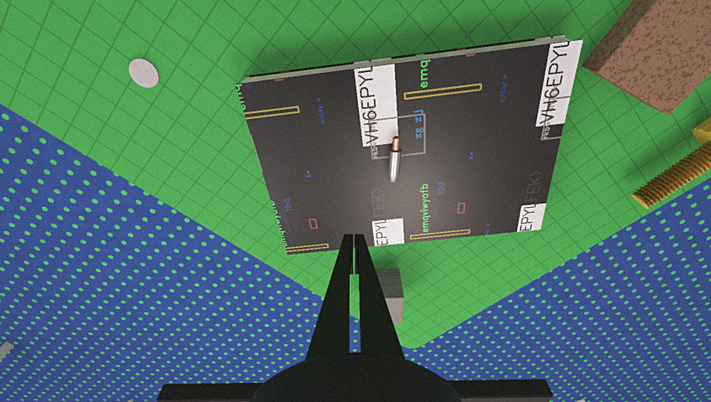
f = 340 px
<question>Is the camera more than 200 mm away from the bolt at (679, 170)?</question>
<answer>Yes.</answer>
<question>What distance separates the coin at (143, 73) from the camera?</question>
<answer>268 mm.</answer>
<question>The plug at (394, 160) and the surface at (99, 148): distance?</question>
<answer>260 mm.</answer>
<question>What's the distance from my viewpoint to the box at (656, 51)?</question>
<answer>245 mm.</answer>
<question>Estimate depth: the plug at (394, 160).</question>
<answer>276 mm.</answer>
<question>So how far away from us is the book at (446, 131) in this picture?</question>
<answer>274 mm.</answer>
